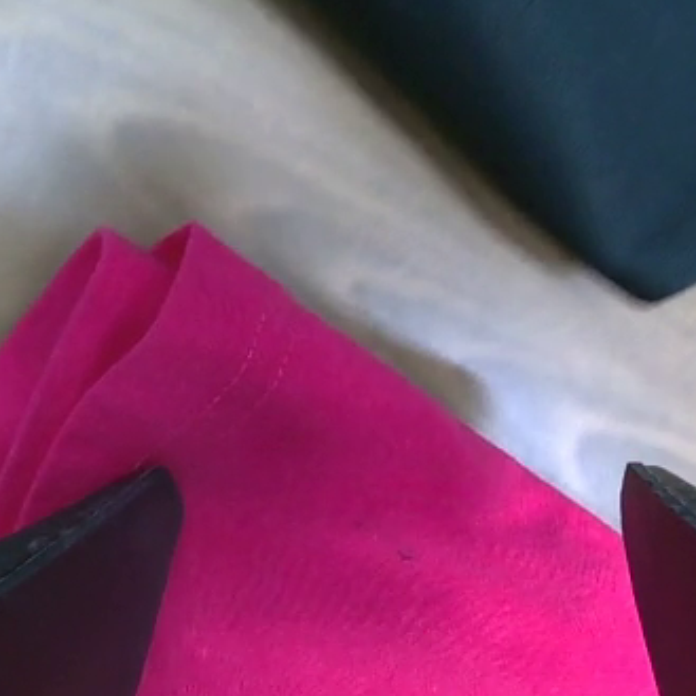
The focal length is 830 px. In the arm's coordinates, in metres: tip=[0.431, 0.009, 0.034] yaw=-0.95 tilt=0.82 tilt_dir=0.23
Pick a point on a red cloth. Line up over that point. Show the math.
Red cloth: at (396, 688)
Spot straight below the gripper: (366, 462)
Error right in the image ≈ 0.008 m
Error up in the image ≈ -0.054 m
Image right, in the arm's axes = (cos(yaw), sin(yaw)) = (cos(-0.95), sin(-0.95)) = (0.582, -0.813)
Image up, in the arm's axes = (-sin(yaw), cos(yaw)) = (0.813, 0.582)
Move = error right × image right + error up × image up = 0.008 × (0.582, -0.813) + (-0.054) × (0.813, 0.582) = (-0.039, -0.038) m
Goal = tip + move = (0.431, 0.009) + (-0.039, -0.038) = (0.392, -0.029) m
Length of the move = √((-0.039)² + (-0.038)²) = 0.054 m
Lined up before the move (within 0.02 m)? 0.054 ≥ 0.02, so no
